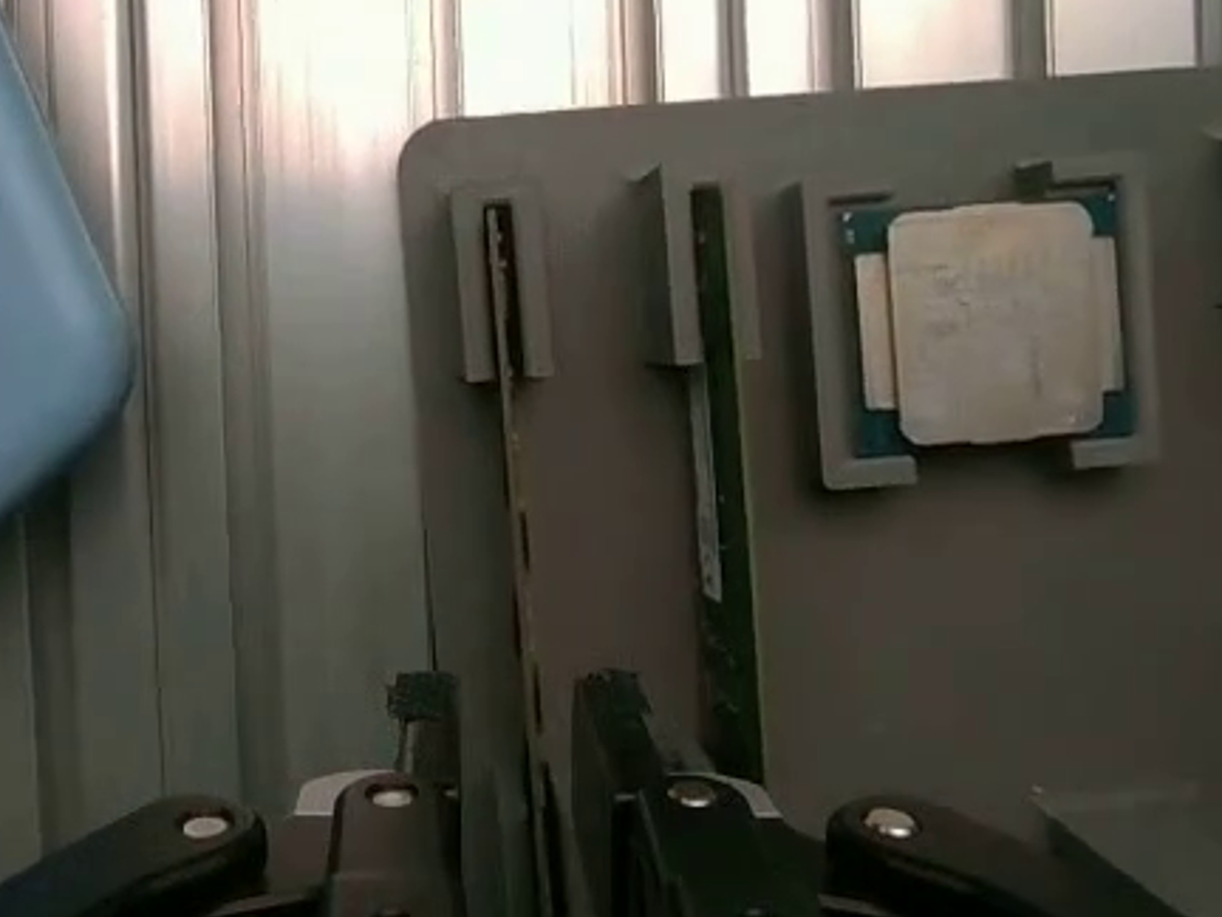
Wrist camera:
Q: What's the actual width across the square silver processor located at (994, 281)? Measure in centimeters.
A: 3.8 centimeters.
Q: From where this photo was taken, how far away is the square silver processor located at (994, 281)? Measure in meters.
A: 0.202 meters.
